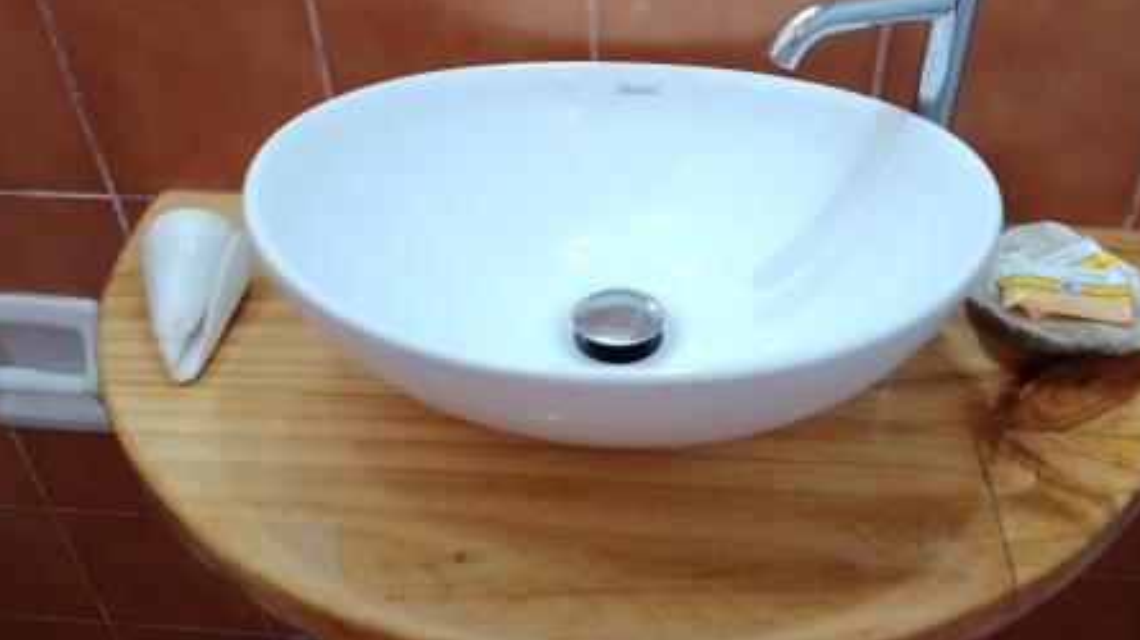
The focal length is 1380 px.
Estimate the true distance between pixel (462, 144) and the chrome drain cover @ (618, 326).
(A) 260 mm (B) 114 mm (C) 172 mm (D) 393 mm
=> C
Camera distance of the chrome drain cover @ (618, 326)?
(A) 3978 mm (B) 8498 mm (C) 1862 mm (D) 872 mm
=> D
is pixel (354, 42) closer than 2000 mm to the camera
(A) No (B) Yes
=> B
What's the as-the-crow-flies distance from pixel (500, 241) to pixel (354, 42)?
(A) 309 mm (B) 199 mm (C) 82 mm (D) 127 mm
=> B
Depth of pixel (462, 144) from the viewer?
(A) 1623 mm (B) 934 mm (C) 4901 mm (D) 2821 mm
=> B
Along the viewing direction, how far away is pixel (903, 57)?
(A) 1801 mm (B) 3326 mm (C) 975 mm
=> C
